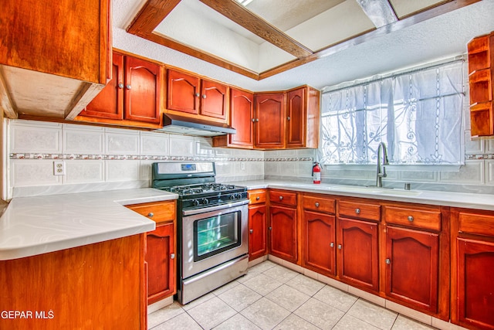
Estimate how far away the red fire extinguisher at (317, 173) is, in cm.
277.5
